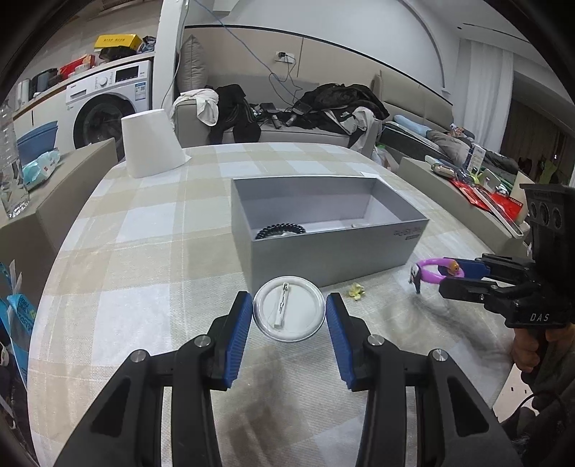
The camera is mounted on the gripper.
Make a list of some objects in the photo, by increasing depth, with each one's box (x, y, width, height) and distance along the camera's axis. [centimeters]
1. white paper cup: [253, 276, 73, 67], 12.2 cm
2. small yellow hair clip: [348, 283, 17, 18], 18.9 cm
3. gray box: [231, 176, 197, 117], 19.3 cm
4. black coiled hair tie: [255, 223, 51, 17], 23.9 cm
5. white paper cup: [121, 109, 69, 69], 31.6 cm
6. gray sofa: [174, 75, 207, 82], 96.6 cm
7. black jacket: [209, 84, 52, 60], 111.2 cm
8. black jacket: [300, 83, 89, 37], 127.8 cm

